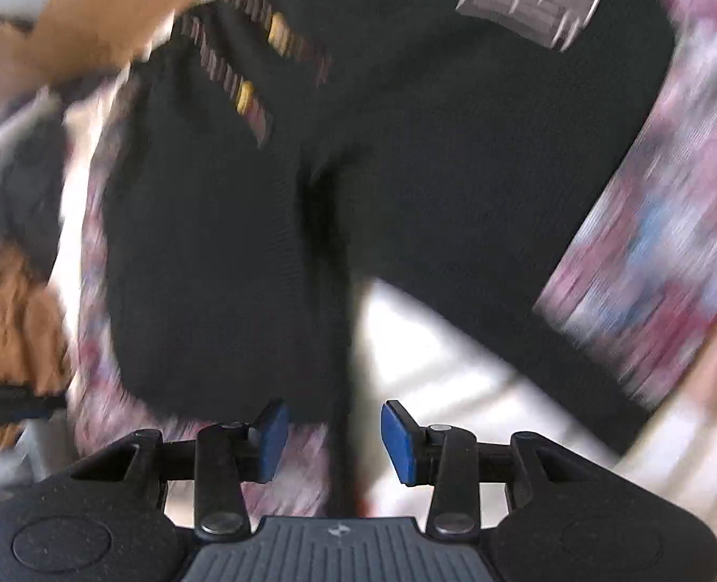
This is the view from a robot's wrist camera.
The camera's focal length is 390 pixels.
<question>How much further from the camera does the point at x=145, y=144 appear to be than the black garment at x=398, y=167? Roughly is fine. Don't use digits.</question>
<answer>Five inches</answer>
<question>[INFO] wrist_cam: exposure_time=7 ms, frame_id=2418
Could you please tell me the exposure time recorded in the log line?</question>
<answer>The recorded exposure time is 7 ms.</answer>
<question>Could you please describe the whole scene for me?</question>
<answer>A large piece of black fabric that looks like a garment is spread over multicoloured patterned cloth and a white surface. Brown and dark grey cloth-like items lie along the left side, with a blurry tan shape at the top left. A black gripper with blue-padded fingers reaches in from the bottom edge.</answer>
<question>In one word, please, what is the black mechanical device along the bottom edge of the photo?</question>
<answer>Gripper</answer>
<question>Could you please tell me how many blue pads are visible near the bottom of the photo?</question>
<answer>Two blue pads.</answer>
